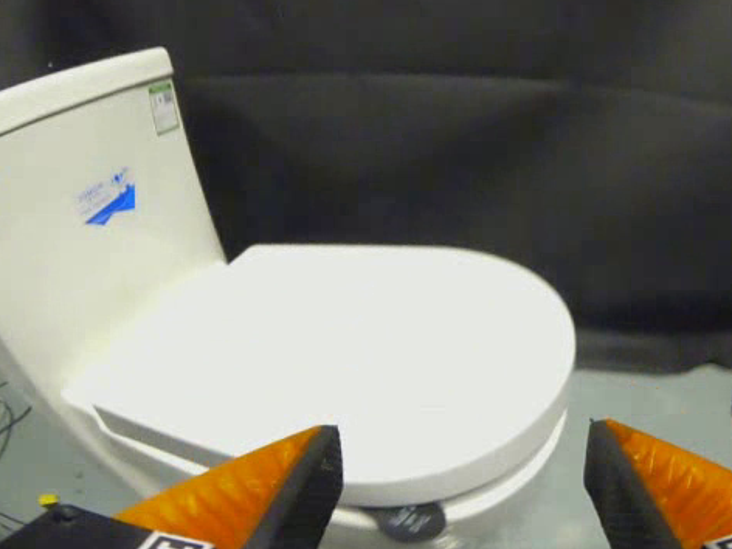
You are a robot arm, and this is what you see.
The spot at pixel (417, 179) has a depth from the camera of 84.9 cm.
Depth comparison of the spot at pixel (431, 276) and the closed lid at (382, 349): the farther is the spot at pixel (431, 276).
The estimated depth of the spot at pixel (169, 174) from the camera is 61.2 cm.
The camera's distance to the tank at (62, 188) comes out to 45.4 cm.
